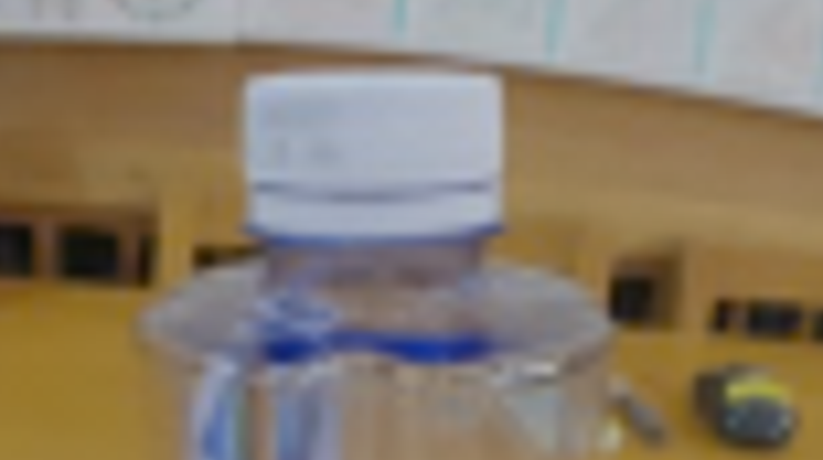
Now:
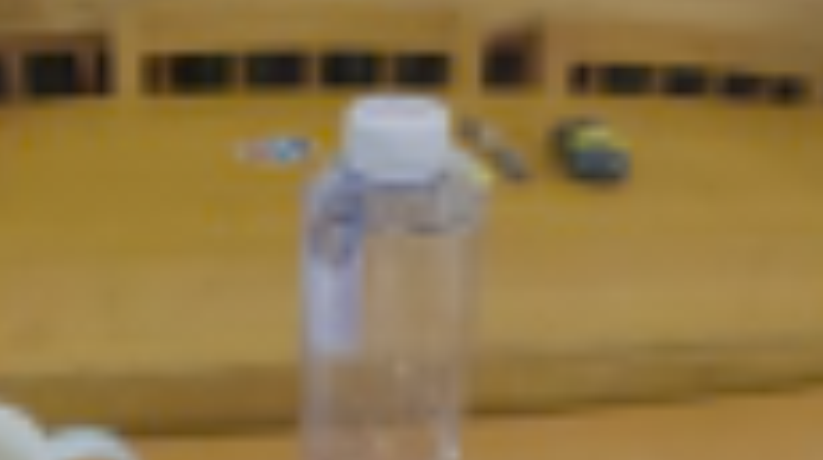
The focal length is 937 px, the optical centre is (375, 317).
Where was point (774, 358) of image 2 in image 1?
out of view
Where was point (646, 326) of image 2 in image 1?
out of view
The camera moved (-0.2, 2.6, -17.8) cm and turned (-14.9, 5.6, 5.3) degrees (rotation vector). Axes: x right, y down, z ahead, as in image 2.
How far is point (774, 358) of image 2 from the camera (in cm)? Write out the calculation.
Match in image 1: out of view, so can't triangulate
Depth by eye ≈ 55.7 cm
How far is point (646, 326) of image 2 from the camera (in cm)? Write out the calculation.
Match in image 1: out of view, so can't triangulate
Depth by eye ≈ 54.6 cm
